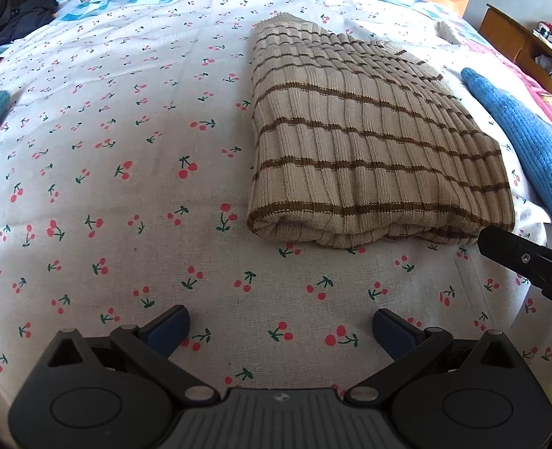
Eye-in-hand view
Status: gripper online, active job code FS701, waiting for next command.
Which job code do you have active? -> FS701
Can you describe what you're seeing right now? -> My black gripper is open over a white sheet with a red cherry print, with a folded beige ribbed item with brown stripes lying on it and a blue textured item off to the right.
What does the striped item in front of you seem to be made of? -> Ribbed knit fabric
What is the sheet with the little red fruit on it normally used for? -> Covering a bed
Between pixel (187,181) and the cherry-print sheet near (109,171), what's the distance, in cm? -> 6.0 cm
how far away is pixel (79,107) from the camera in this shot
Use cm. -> 21.1 cm
